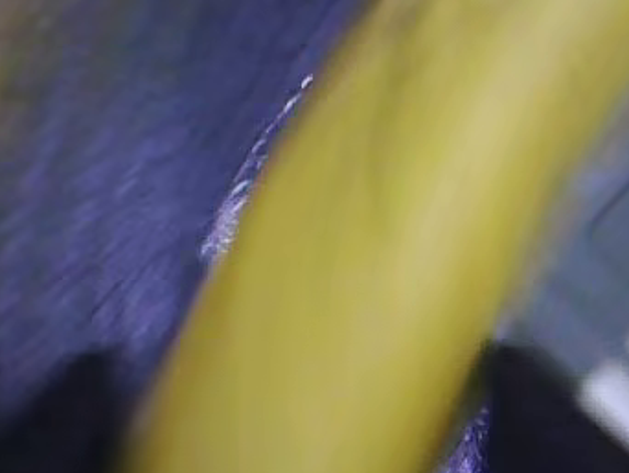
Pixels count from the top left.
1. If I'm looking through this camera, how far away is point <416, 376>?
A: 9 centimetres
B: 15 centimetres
A
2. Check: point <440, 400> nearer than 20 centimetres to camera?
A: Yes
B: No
A
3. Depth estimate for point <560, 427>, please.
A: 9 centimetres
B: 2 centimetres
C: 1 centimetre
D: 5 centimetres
A
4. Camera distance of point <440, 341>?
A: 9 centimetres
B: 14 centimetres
A
